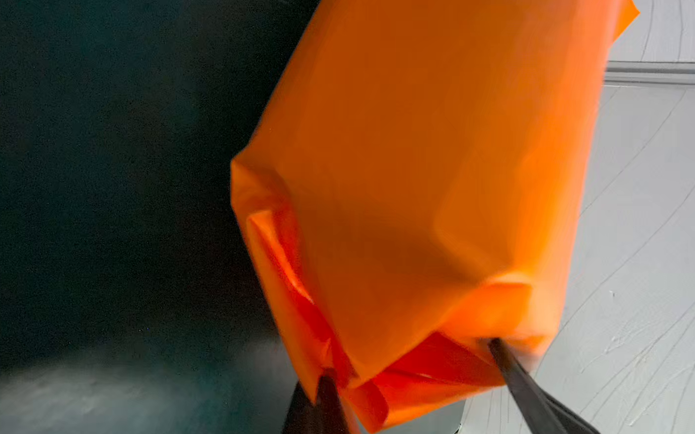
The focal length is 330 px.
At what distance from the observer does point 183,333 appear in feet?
0.35

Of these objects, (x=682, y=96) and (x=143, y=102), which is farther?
(x=682, y=96)

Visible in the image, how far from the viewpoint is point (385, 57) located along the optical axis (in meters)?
0.08

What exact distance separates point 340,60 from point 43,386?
0.357ft

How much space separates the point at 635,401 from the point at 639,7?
608mm

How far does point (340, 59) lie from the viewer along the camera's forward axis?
0.08 meters

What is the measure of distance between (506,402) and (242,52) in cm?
76.5

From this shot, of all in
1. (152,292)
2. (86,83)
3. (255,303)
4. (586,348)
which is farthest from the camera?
(586,348)

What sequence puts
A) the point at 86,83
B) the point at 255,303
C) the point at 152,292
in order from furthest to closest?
the point at 255,303
the point at 152,292
the point at 86,83

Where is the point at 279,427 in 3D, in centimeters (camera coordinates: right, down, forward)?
(-3.6, 10.3, 17.1)

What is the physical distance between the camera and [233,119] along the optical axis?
10.1 cm

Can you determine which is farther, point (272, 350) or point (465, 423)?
point (465, 423)

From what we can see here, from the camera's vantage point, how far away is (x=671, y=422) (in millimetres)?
588

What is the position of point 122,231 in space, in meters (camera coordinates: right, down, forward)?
(-0.061, 0.004, 0.083)

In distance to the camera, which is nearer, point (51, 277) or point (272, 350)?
point (51, 277)

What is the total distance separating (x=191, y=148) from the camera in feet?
0.30

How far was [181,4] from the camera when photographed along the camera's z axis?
80 millimetres

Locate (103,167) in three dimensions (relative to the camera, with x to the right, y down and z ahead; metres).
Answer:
(-0.060, -0.011, 0.076)

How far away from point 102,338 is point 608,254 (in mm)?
797

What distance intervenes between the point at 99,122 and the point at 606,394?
811 mm

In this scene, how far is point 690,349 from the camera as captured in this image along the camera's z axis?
595 mm

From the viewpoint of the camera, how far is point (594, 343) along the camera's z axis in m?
0.65

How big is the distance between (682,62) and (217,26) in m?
0.85
